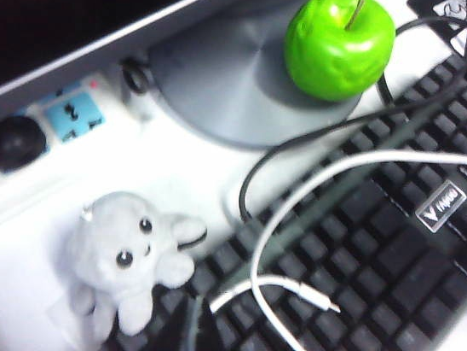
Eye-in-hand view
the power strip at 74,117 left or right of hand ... left
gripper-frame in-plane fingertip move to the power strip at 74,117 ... left: 11 centimeters, then down: 4 centimeters
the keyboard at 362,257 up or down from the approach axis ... down
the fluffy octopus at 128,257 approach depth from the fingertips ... 9 centimeters
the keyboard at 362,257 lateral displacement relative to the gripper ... right: 9 centimeters
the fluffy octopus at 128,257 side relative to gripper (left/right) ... left
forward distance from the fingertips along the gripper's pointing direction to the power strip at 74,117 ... 19 centimeters
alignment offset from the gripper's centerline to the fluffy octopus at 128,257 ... left: 5 centimeters, then down: 7 centimeters
